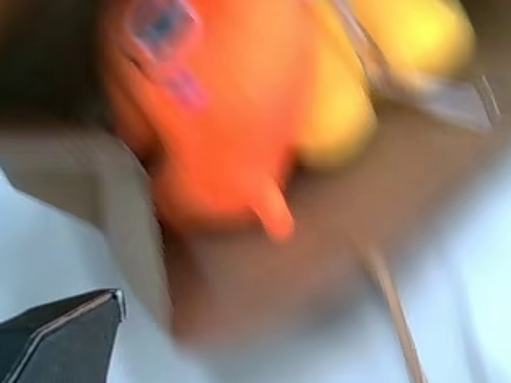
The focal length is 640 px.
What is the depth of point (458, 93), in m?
0.22
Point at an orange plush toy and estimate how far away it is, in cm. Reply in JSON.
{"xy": [209, 28], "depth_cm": 18.8}
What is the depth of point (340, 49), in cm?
20.7
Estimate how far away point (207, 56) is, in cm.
18.8
